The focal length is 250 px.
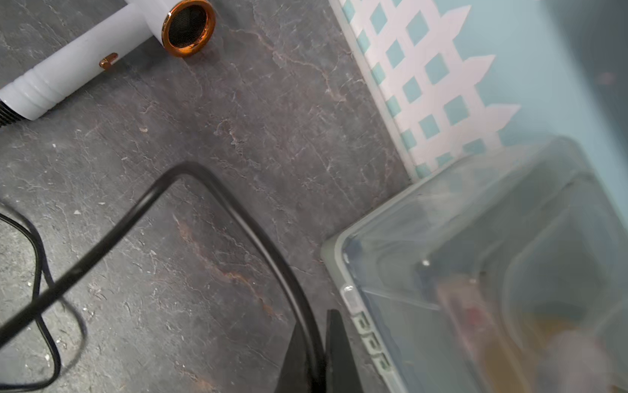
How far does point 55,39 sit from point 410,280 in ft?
1.519

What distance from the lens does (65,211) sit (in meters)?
0.275

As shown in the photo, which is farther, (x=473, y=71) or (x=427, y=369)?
(x=473, y=71)

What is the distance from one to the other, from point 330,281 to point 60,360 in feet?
0.984

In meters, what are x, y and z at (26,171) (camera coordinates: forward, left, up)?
(0.271, 0.314, 0.025)

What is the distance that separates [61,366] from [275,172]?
0.968 feet

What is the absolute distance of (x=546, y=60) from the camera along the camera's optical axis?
0.825ft

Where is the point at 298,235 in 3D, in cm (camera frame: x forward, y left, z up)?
(34.6, 2.2, -5.0)

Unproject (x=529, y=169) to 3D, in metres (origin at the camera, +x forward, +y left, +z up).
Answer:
(0.198, -0.169, 0.020)

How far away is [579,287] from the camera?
0.608 ft

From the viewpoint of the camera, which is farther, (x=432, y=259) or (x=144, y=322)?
(x=144, y=322)

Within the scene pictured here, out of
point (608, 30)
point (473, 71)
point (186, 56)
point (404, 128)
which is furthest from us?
point (404, 128)

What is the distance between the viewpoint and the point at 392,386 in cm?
23.9

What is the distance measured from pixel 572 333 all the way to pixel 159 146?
0.426m

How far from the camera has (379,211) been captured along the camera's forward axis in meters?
0.264

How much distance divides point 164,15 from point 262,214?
0.785 feet

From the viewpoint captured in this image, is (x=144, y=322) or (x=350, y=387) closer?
(x=350, y=387)

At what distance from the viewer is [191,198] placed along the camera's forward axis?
1.032ft

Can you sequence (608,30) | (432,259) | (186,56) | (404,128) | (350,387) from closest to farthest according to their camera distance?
1. (350,387)
2. (432,259)
3. (608,30)
4. (186,56)
5. (404,128)

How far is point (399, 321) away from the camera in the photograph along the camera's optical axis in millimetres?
213

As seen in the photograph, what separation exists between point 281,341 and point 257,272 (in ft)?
0.284

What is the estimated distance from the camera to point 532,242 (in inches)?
6.93

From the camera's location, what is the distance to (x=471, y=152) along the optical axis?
1.158 ft
